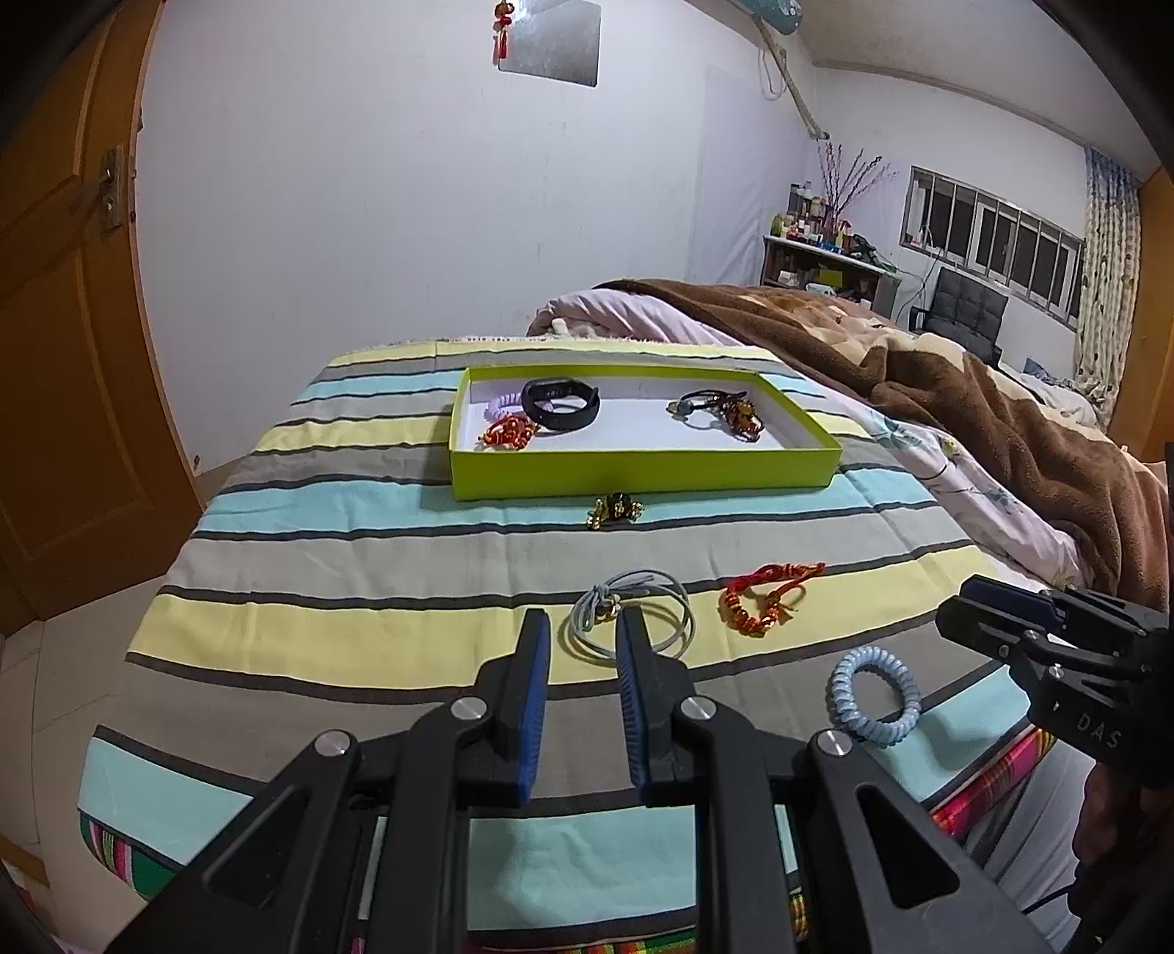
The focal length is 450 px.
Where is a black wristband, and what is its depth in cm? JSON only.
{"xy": [548, 389], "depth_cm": 36.1}
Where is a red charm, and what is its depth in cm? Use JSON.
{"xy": [748, 624], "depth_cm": 20.3}
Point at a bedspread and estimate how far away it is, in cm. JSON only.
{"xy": [332, 591], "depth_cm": 20.5}
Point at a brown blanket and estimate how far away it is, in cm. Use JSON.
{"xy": [874, 362], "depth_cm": 68.3}
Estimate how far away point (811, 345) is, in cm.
71.5
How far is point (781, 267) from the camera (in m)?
2.142
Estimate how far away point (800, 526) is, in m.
0.274
